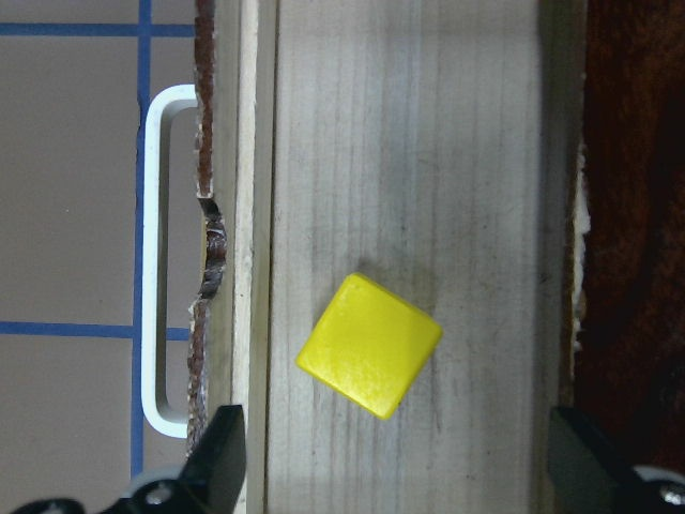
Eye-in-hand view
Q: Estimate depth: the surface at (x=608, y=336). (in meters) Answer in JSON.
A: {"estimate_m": 0.174}
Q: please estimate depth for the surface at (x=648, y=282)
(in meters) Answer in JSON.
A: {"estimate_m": 0.174}
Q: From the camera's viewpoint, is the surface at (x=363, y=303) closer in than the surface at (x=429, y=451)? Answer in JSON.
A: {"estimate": true}
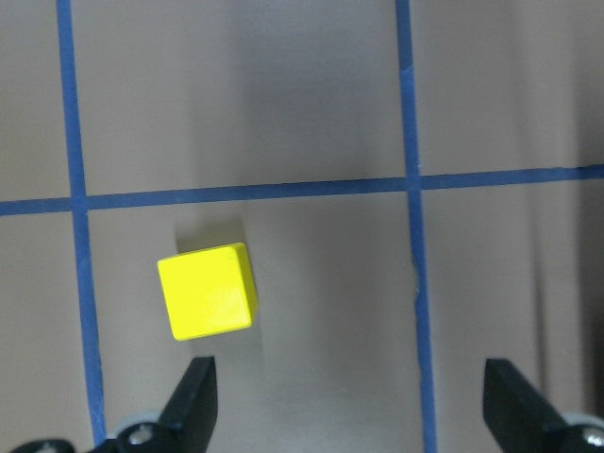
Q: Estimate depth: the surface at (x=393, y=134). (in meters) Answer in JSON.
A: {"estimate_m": 0.309}
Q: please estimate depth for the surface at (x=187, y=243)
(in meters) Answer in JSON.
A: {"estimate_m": 0.308}
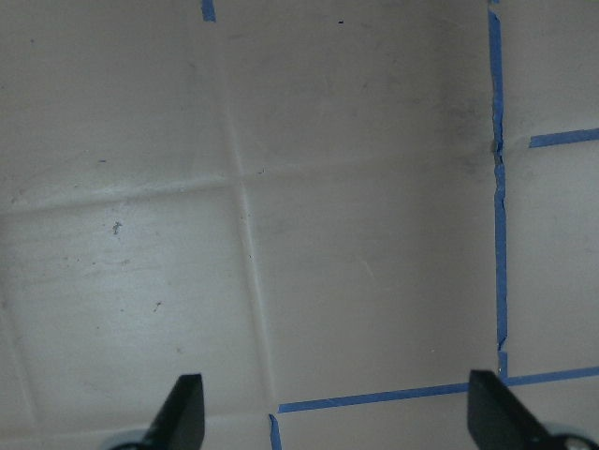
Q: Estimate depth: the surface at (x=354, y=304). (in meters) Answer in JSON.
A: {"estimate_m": 0.429}
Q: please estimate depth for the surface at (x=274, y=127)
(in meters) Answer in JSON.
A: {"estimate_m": 0.390}
